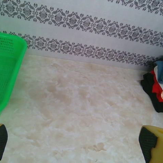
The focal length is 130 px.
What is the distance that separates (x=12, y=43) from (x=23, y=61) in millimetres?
88

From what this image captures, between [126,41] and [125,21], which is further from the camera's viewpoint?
[126,41]

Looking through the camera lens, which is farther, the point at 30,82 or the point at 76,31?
the point at 76,31

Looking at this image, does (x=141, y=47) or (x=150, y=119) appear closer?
(x=150, y=119)

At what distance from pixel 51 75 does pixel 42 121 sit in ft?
0.72

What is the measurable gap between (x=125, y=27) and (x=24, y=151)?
0.61m

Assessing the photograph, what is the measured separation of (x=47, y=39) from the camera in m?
0.59

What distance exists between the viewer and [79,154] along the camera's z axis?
41.0cm

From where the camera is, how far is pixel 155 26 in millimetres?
616

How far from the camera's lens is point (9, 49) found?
559 mm

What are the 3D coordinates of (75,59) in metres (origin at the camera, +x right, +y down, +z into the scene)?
(-0.032, -0.116, 0.698)

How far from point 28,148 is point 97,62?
0.53 m

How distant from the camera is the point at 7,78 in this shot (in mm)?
503

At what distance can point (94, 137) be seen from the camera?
0.46m

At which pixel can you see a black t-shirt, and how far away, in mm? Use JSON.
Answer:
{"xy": [150, 84], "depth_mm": 686}

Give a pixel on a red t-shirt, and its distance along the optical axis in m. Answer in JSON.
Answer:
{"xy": [158, 90], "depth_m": 0.644}

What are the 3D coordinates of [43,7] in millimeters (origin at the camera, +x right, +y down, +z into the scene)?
(-145, -278, 490)

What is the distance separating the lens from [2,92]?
0.46 m

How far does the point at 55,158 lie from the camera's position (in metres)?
0.38
